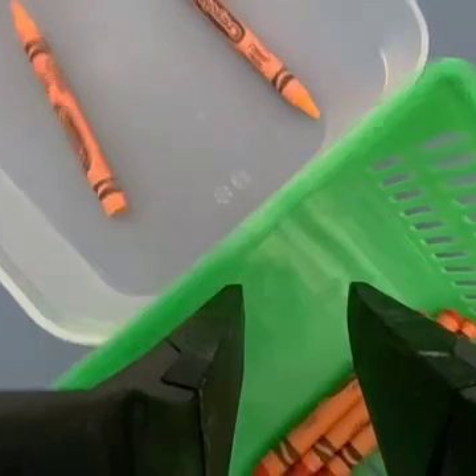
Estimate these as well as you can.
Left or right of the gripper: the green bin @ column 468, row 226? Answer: right
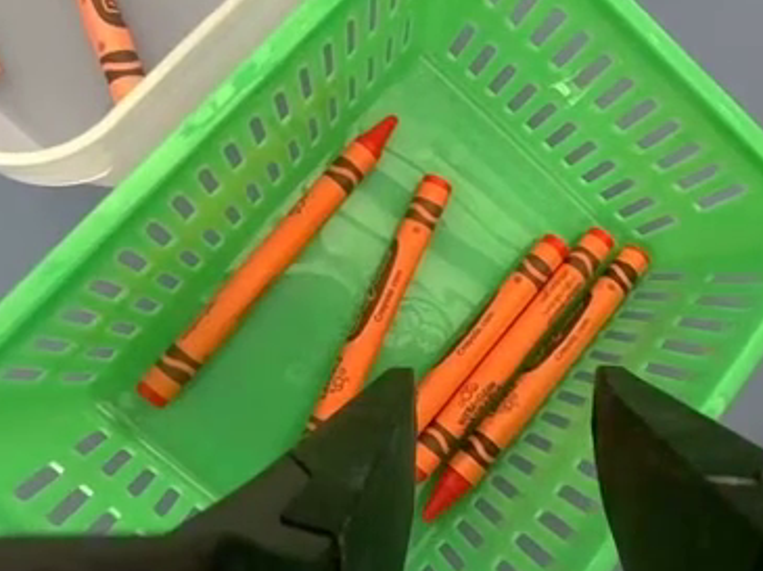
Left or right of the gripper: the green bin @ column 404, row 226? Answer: left
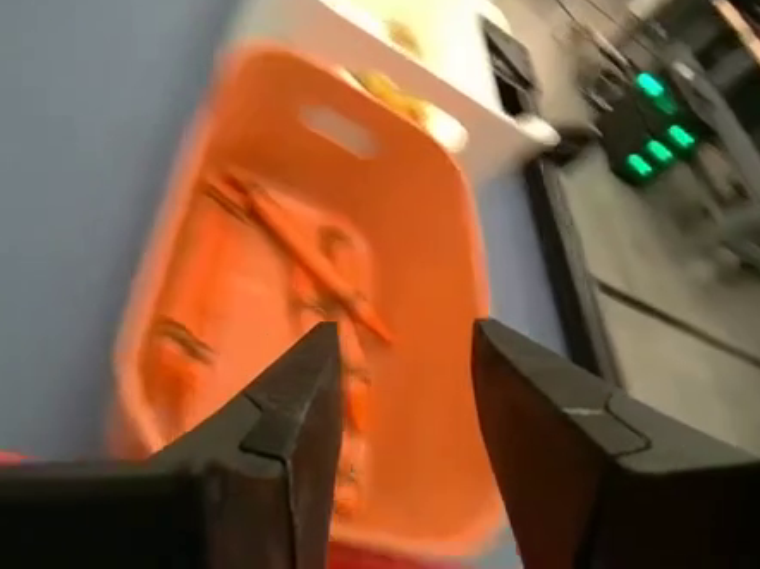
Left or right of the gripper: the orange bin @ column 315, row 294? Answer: left
